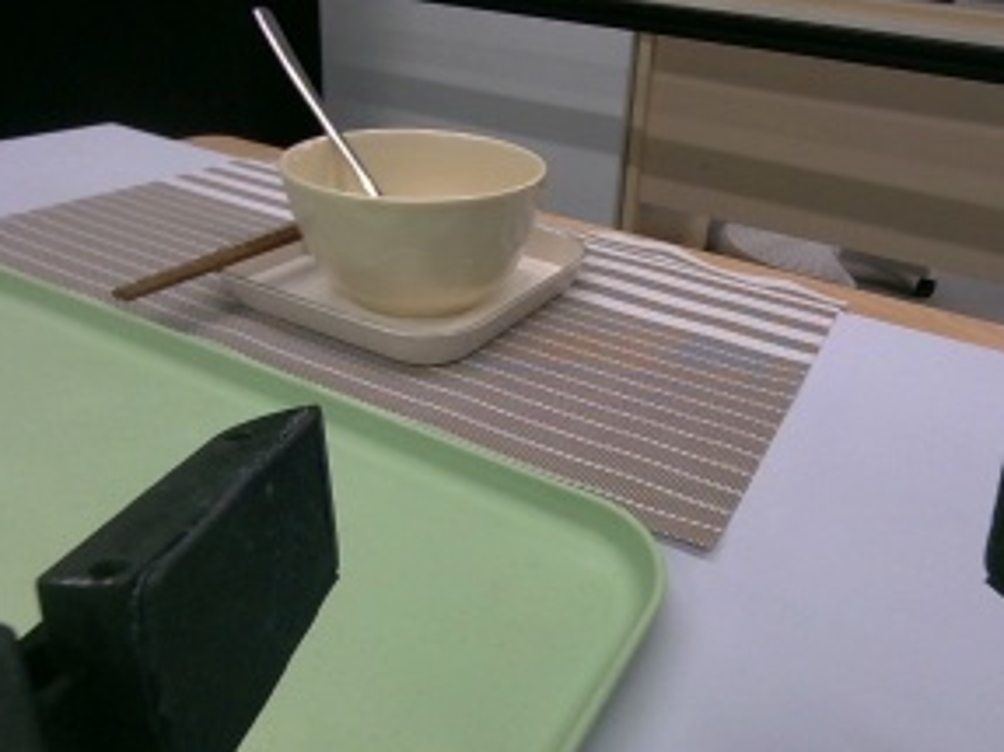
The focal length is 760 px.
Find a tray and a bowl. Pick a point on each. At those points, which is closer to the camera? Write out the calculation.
Tray: pixel (40, 400), depth ≈ 27.7 cm
Bowl: pixel (414, 246), depth ≈ 31.9 cm
Depths: 27.7 < 31.9
Answer: tray
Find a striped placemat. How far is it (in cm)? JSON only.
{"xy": [631, 389], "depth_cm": 32.6}
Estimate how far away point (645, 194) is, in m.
1.58
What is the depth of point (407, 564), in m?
0.22
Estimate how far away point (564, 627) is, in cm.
20.8
